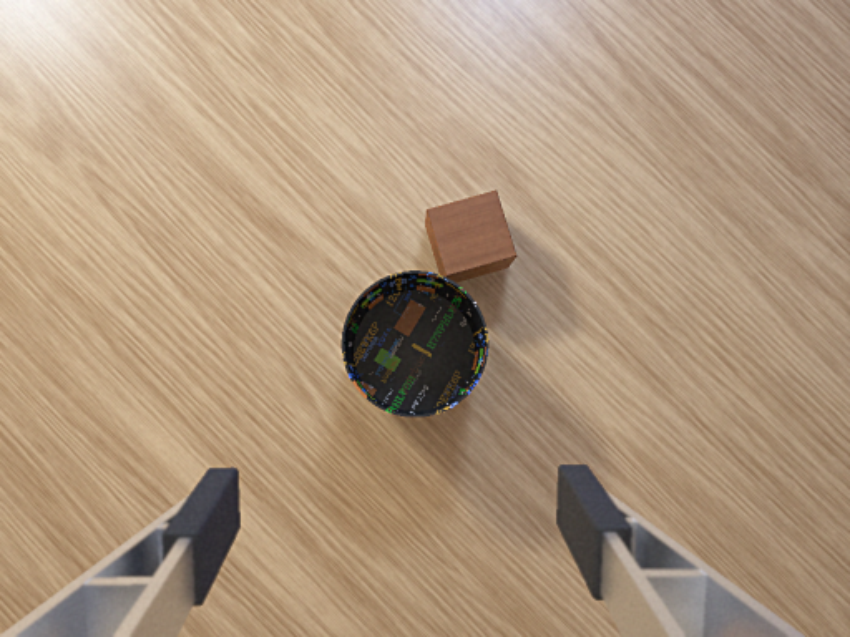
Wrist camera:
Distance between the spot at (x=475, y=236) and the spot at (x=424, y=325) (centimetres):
5.8 centimetres
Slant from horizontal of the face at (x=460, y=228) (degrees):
0°
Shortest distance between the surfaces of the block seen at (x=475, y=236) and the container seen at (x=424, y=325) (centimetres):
0.5 centimetres
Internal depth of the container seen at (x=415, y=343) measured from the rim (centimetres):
5.3 centimetres
